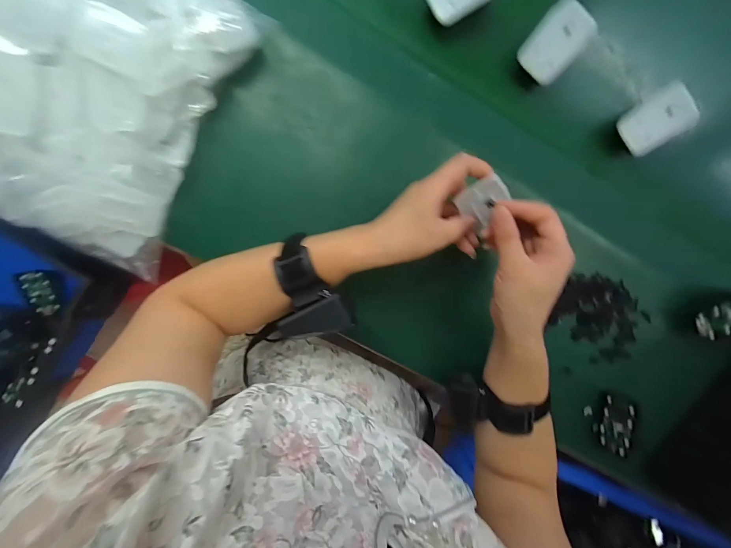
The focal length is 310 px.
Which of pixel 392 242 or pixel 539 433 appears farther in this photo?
pixel 539 433

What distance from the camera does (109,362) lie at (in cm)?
22.9

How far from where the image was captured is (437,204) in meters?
0.27

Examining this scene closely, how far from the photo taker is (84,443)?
0.538 feet

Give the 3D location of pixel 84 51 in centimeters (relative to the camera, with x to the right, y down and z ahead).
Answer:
(-24.2, -19.2, 27.1)

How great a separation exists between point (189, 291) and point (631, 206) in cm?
141.6

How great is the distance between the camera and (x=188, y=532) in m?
0.14

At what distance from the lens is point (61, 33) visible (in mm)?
268

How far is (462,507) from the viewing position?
0.790 feet

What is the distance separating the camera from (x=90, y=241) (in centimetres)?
30.7

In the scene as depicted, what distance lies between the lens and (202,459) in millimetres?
170

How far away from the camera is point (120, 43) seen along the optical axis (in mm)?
268

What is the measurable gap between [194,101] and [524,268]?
337 millimetres

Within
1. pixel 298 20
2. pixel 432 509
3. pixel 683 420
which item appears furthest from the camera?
pixel 683 420

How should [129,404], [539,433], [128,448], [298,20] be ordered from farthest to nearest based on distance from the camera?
1. [298,20]
2. [539,433]
3. [129,404]
4. [128,448]

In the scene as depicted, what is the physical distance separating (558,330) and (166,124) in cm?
47.8

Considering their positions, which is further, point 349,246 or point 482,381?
point 482,381

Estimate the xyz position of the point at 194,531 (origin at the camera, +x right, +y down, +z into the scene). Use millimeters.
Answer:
(-78, 118, 143)

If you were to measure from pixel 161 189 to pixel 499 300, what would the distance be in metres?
0.34

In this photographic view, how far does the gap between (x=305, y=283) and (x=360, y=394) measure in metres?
0.17

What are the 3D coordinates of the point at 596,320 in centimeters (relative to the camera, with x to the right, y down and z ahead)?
(27.9, 5.6, 38.0)

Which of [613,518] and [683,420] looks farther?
[613,518]

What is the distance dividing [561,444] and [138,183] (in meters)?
0.55
